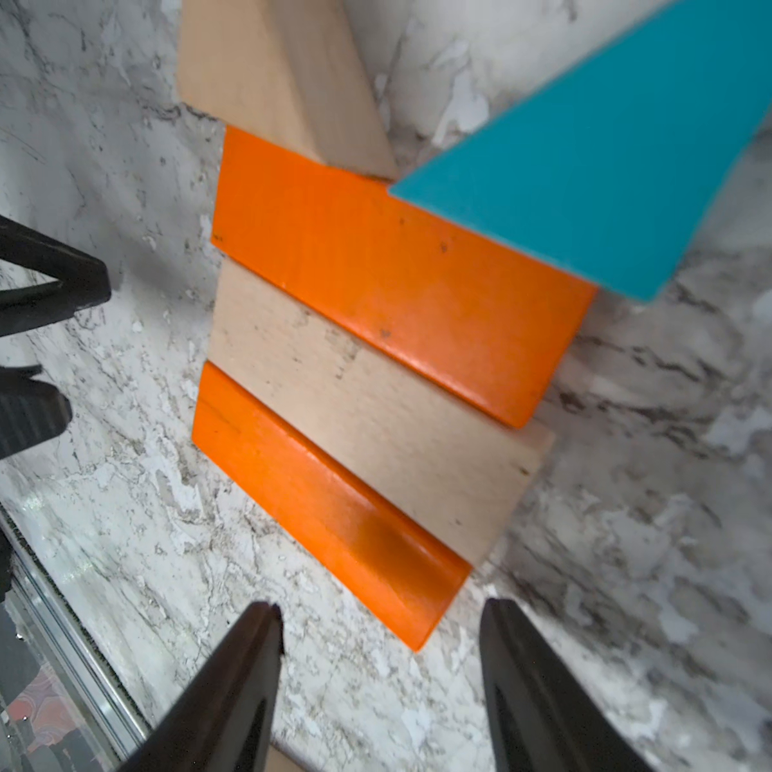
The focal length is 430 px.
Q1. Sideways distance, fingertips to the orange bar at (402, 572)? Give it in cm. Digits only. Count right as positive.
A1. 0.7

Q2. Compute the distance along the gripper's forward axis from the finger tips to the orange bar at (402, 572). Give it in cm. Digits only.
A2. 0.7

